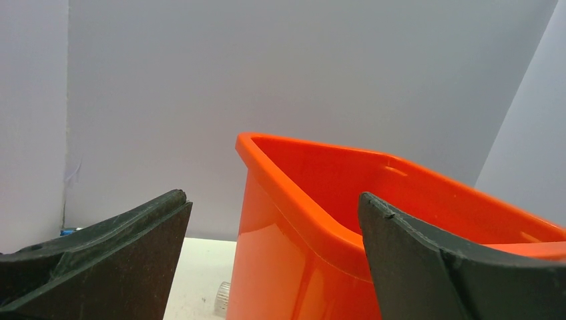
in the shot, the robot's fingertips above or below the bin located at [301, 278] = above
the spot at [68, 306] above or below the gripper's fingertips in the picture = below
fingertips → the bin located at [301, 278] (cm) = 10.4
